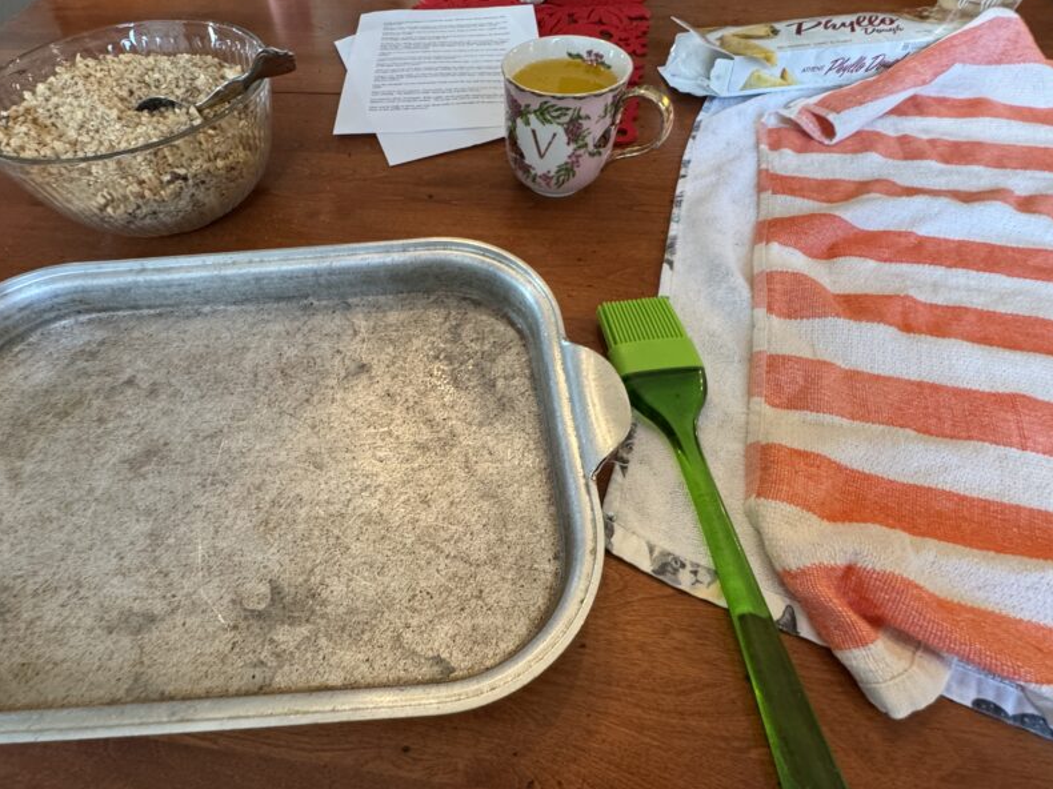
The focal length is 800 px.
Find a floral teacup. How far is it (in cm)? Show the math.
Pixel: (571, 119)
Edge pixels: (524, 183), (620, 49)
Span in the image = sqrt((620 - 524)**2 + (183 - 49)**2) = 165 px
Actual span ~ 12.4 cm
Distance from the camera = focal length * actual span / span in the image = 800 * 12.4 / 165 = 60.1 cm
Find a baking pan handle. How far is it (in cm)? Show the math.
Pixel: (596, 404)
Edge pixels: (585, 348), (607, 459)
Span in the image = sqrt((607 - 585)**2 + (459 - 348)**2) = 113 px
Actual span ~ 6.7 cm
Distance from the camera = focal length * actual span / span in the image = 800 * 6.7 / 113 = 47.4 cm
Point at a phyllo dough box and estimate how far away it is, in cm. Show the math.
Pixel: (793, 52)
Edge pixels: (659, 68), (948, 29)
Span in the image = sqrt((948 - 659)**2 + (68 - 29)**2) = 292 px
Actual span ~ 25.7 cm
Distance from the camera = focal length * actual span / span in the image = 800 * 25.7 / 292 = 70.4 cm
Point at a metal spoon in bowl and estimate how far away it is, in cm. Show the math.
Pixel: (232, 84)
Edge pixels: (137, 109), (295, 57)
Span in the image = sqrt((295 - 137)**2 + (109 - 57)**2) = 166 px
Actual span ~ 12.8 cm
Distance from the camera = focal length * actual span / span in the image = 800 * 12.8 / 166 = 61.7 cm
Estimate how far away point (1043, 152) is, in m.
0.63
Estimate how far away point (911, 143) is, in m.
0.65
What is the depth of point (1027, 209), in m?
0.59
